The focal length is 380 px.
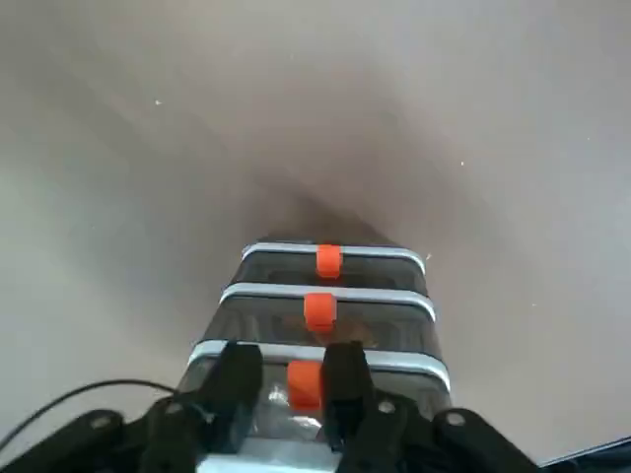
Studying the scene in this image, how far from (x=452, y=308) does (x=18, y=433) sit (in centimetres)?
51.1

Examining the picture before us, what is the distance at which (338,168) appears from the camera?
0.243m

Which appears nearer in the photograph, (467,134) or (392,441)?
(392,441)

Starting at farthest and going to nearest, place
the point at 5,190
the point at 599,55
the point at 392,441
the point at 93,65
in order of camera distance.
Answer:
the point at 5,190 → the point at 93,65 → the point at 599,55 → the point at 392,441

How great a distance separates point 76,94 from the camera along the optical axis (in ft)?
0.783

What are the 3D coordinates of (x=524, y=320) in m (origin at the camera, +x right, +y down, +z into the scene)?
(0.154, 0.060, 0.284)

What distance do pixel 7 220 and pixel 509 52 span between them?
36.6 cm

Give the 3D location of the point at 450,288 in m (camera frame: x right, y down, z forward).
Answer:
(0.096, 0.035, 0.277)

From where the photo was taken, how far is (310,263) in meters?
0.256

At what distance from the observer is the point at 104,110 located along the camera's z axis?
0.794 feet

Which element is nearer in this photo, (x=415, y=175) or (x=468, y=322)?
(x=415, y=175)

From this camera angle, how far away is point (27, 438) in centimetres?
44.8

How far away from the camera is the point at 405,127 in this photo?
0.225 m

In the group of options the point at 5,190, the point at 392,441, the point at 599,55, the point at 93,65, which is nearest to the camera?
the point at 392,441

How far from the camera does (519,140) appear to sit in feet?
0.724

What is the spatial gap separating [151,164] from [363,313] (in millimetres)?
172

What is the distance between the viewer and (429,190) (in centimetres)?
24.3

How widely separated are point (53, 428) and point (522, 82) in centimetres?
56.2

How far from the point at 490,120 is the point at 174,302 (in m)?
0.268

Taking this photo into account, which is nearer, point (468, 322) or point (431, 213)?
point (431, 213)

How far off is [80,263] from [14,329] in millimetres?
124

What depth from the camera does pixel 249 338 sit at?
19.9cm

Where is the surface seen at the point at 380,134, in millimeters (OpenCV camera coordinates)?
(37, -64, 229)
